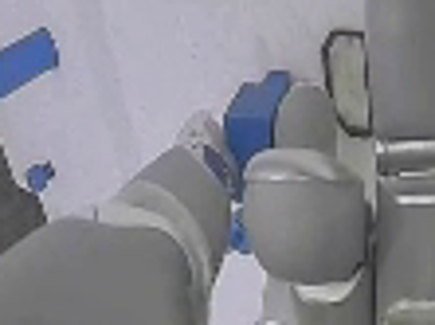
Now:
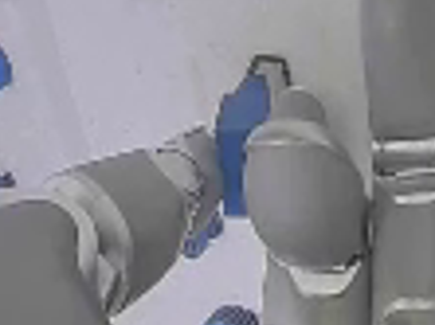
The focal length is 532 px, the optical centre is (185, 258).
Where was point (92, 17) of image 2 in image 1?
out of view
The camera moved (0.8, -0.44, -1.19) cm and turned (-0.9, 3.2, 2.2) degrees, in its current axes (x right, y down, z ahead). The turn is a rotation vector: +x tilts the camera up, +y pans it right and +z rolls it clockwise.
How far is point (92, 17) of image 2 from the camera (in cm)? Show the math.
Same point in image 1: out of view, so can't triangulate
Estimated depth ≈ 17.9 cm
